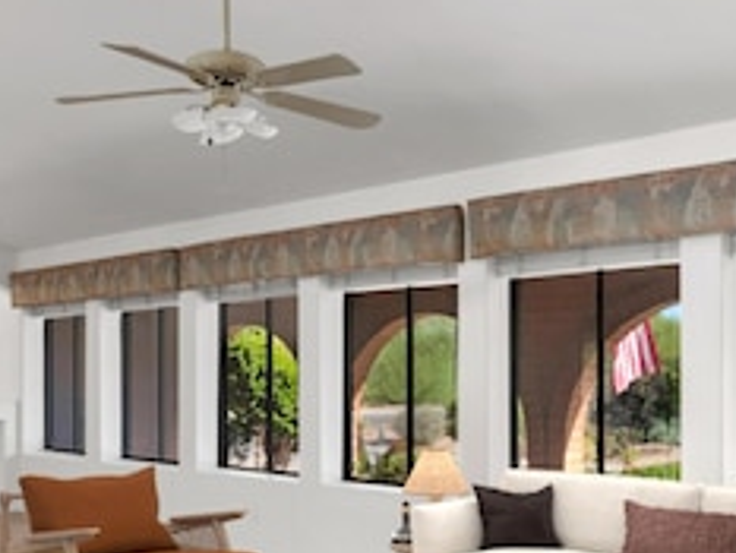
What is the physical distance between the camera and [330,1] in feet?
15.4

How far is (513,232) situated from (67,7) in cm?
267

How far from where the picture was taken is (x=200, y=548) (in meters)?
5.46

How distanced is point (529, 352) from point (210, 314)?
3.13 m

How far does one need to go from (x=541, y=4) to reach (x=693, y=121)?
1295 millimetres

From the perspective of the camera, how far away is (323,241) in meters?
7.01

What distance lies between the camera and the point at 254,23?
16.4 ft

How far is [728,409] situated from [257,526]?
392 centimetres

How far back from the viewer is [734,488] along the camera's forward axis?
4.66 meters

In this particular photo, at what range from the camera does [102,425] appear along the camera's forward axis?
9240mm

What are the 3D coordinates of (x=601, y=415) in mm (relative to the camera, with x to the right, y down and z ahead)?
(1445, 859, 5875)

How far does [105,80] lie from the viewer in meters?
5.94

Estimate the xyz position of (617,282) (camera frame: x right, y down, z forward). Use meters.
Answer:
(1.52, 0.05, 5.84)

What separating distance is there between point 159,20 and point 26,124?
222 centimetres

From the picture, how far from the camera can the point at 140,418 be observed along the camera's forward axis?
9361 millimetres

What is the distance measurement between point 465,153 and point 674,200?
1418 mm

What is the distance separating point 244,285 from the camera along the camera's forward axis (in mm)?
7868

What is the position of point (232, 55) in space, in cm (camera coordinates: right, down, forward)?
(-47, -78, 369)
